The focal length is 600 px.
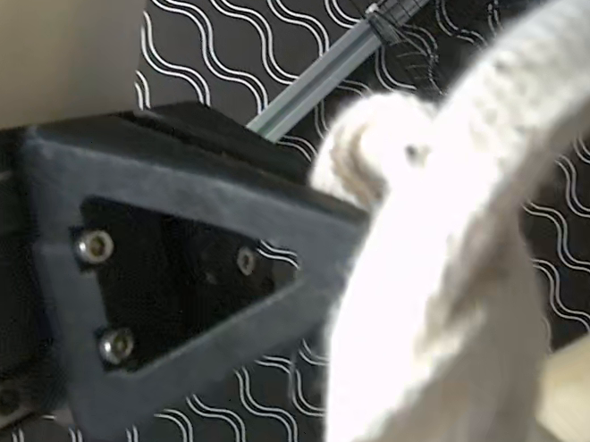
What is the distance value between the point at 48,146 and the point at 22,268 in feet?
0.094

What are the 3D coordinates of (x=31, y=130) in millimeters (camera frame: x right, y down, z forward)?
(-55, -19, 139)

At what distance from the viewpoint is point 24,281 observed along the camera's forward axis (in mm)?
147

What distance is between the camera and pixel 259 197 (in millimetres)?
118

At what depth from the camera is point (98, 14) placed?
0.155 metres

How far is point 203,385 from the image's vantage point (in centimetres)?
13.8

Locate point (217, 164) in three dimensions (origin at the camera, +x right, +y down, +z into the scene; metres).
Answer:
(-0.015, -0.012, 0.131)

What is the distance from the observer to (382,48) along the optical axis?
1.968 ft

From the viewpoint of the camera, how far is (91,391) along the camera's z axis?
14.9 centimetres

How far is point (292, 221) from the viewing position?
0.378 ft

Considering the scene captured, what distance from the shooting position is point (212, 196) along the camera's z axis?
0.123m

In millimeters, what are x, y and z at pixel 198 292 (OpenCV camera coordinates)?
(-23, 16, 154)

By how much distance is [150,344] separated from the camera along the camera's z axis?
5.84 inches
